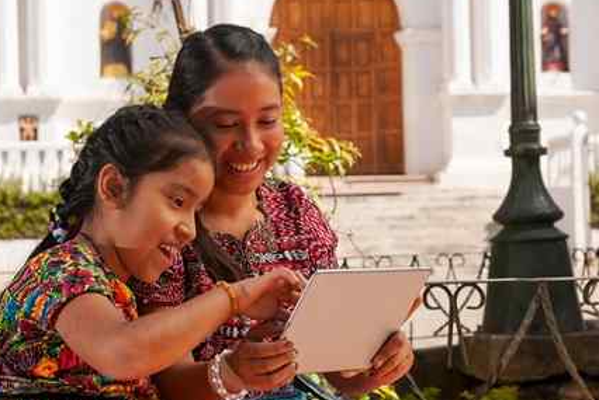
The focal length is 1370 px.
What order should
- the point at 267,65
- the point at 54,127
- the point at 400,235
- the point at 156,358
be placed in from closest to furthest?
1. the point at 156,358
2. the point at 267,65
3. the point at 400,235
4. the point at 54,127

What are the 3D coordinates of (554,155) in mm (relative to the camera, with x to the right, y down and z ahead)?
(3707, -653, 20011)

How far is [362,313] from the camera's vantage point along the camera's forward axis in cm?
302

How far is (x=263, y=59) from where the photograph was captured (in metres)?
3.33

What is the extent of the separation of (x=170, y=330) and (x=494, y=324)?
17.4 feet

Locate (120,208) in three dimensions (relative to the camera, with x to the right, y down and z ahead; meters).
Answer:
(-0.38, 0.02, 2.91)

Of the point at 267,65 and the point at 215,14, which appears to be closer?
the point at 267,65

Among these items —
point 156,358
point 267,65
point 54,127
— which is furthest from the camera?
point 54,127

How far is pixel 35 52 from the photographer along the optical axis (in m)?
22.8

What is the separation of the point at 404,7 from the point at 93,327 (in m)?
22.0

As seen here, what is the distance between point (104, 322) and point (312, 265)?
0.91 metres

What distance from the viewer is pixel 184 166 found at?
2887 mm

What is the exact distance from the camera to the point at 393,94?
2467 centimetres

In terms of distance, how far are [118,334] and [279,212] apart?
98 centimetres

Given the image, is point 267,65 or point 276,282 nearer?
point 276,282

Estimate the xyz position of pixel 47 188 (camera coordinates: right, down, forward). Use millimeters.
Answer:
(-3658, -164, 19783)

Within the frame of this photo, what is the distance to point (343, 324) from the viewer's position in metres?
3.00

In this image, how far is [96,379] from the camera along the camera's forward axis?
2878 mm

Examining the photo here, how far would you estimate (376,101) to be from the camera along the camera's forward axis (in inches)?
968

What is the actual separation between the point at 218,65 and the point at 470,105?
67.8 ft

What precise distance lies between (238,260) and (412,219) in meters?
16.7

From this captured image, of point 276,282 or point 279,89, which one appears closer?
point 276,282

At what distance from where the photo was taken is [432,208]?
67.6ft
